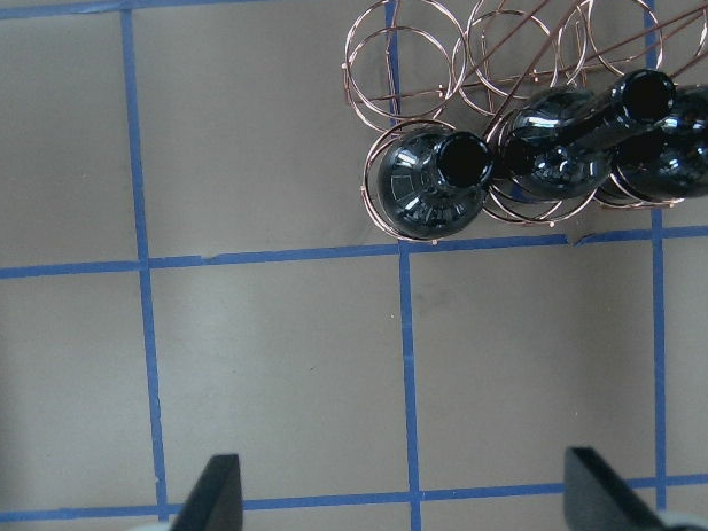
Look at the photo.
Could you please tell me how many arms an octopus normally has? Eight arms
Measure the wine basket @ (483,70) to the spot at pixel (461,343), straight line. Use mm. 255 mm
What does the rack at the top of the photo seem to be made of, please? Metal wire
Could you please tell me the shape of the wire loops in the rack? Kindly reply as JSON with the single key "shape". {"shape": "circular"}
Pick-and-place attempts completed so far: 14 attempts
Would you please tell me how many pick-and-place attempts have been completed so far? 14 attempts
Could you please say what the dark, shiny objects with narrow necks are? Bottles
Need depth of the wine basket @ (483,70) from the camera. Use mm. 485 mm
